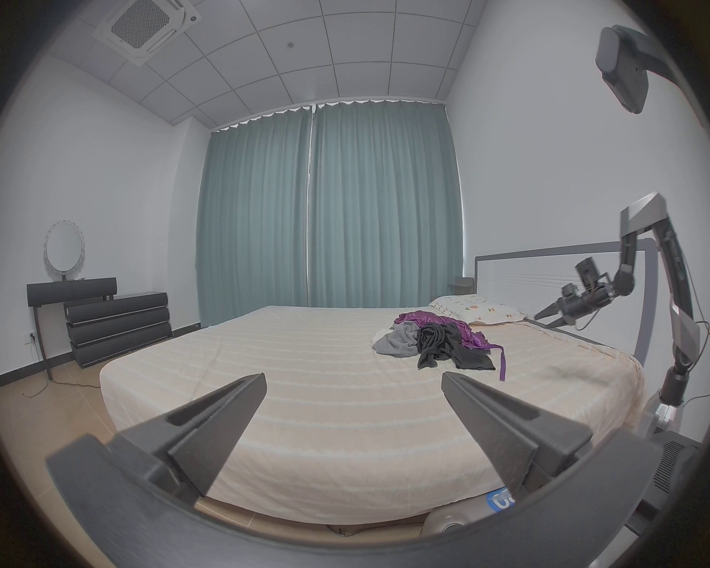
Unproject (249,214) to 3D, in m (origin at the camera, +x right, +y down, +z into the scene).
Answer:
(-1.245, -0.826, 2.034)

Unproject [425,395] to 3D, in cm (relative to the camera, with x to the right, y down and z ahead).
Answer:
(18.9, 29.6, 44.6)

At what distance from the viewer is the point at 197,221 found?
2.077 metres

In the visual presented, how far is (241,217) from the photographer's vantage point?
6.702 ft

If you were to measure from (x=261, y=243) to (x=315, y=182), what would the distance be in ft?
3.028

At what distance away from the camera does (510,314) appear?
0.978 metres

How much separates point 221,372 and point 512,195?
1884 millimetres

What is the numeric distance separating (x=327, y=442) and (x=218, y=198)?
2.822 metres

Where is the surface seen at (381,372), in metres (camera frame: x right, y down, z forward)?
(0.089, 0.287, 0.587)

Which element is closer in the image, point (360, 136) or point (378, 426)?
point (378, 426)

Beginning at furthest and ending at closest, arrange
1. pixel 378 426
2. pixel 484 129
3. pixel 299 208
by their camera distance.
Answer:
pixel 299 208
pixel 484 129
pixel 378 426

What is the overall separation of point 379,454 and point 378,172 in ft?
7.371

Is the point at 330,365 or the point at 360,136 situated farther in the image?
the point at 360,136

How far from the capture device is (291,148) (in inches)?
76.63

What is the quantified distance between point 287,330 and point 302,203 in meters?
1.512

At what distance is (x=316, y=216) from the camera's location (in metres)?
1.988

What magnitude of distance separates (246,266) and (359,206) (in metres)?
1.469

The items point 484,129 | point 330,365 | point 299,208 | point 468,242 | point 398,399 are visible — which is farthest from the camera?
point 299,208

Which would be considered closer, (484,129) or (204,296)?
(484,129)

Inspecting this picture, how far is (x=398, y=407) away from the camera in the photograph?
0.410m

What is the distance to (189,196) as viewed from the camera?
188.8cm

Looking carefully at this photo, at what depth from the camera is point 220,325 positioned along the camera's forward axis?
1054 millimetres

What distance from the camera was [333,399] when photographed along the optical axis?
1.481 feet
